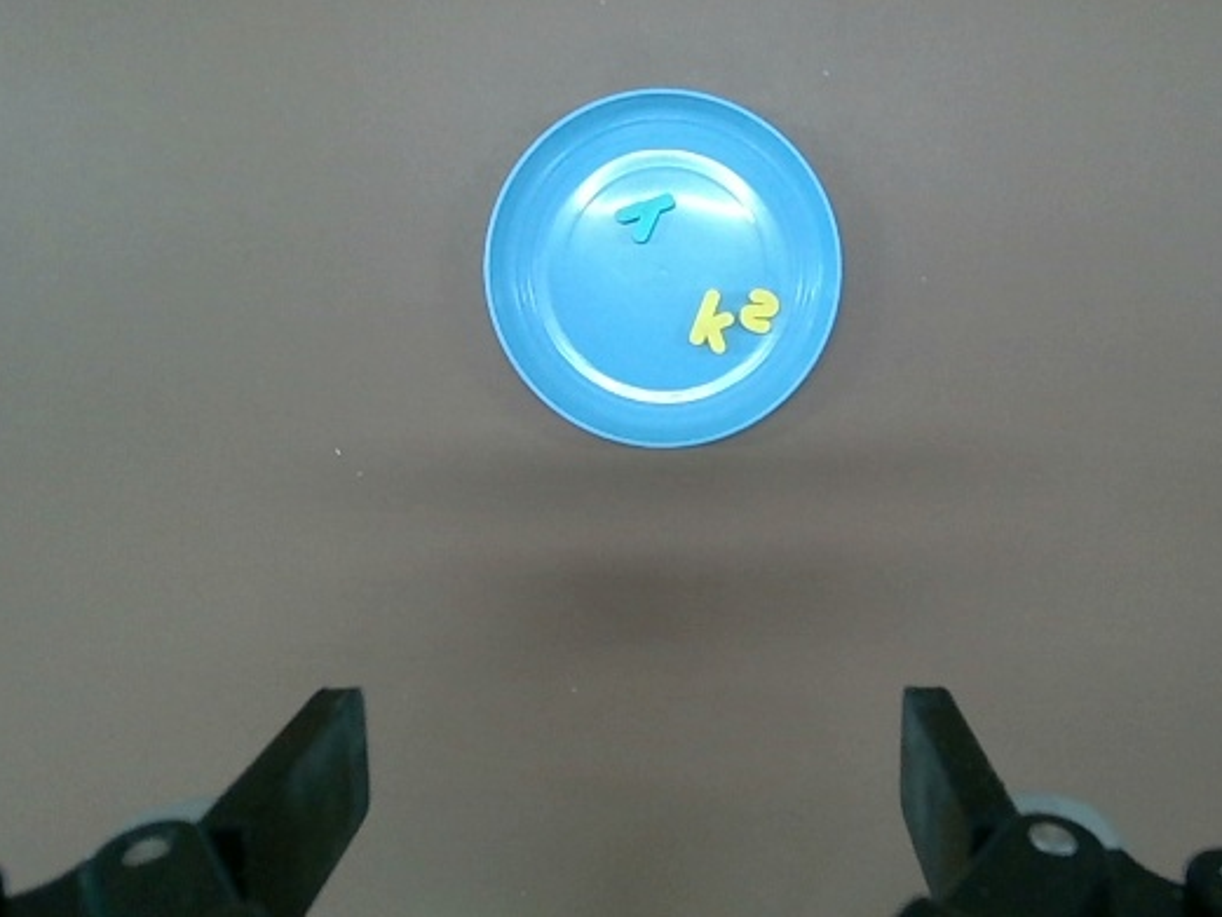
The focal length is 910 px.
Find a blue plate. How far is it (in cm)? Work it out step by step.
Position in the image: (664, 266)
Edge pixels: (663, 90), (663, 446)
Apparent span = 446 − 90 = 356 px
True span ≈ 19.8 cm
Distance = focal length × true span ÷ apparent span = 910 × 19.8 ÷ 356 = 50.6 cm
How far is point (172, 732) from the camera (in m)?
0.56
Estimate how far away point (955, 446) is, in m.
0.54
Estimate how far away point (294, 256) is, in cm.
52.7
